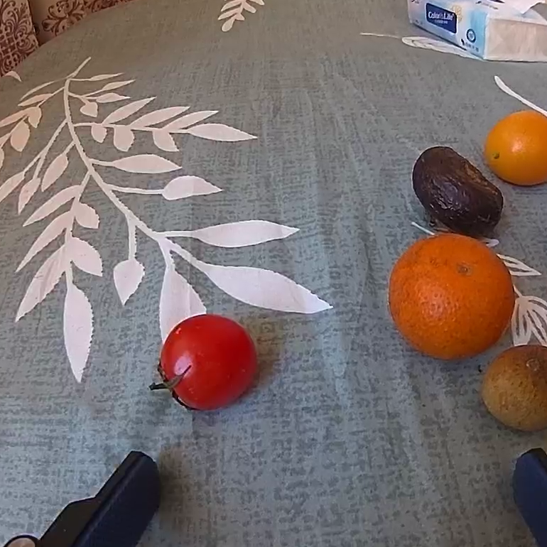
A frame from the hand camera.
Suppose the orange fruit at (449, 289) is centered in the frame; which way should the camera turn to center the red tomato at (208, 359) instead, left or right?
left
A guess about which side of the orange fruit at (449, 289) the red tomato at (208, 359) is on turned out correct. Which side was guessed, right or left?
left
